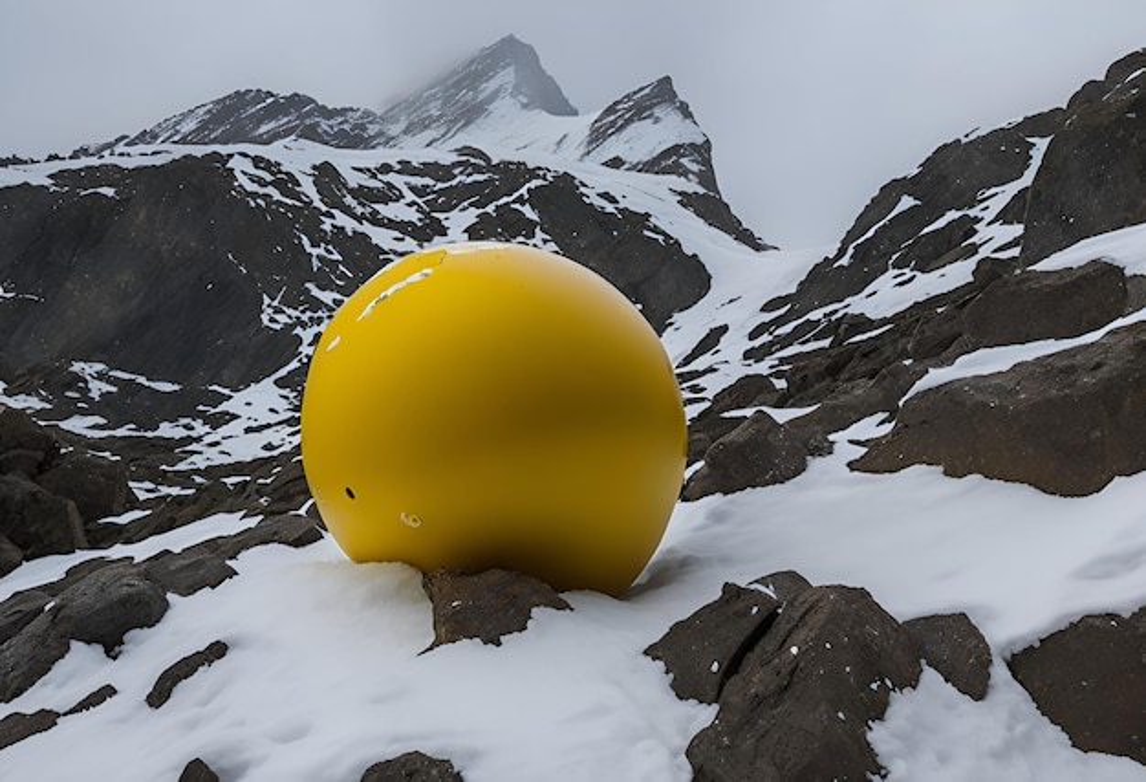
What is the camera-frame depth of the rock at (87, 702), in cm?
566.4
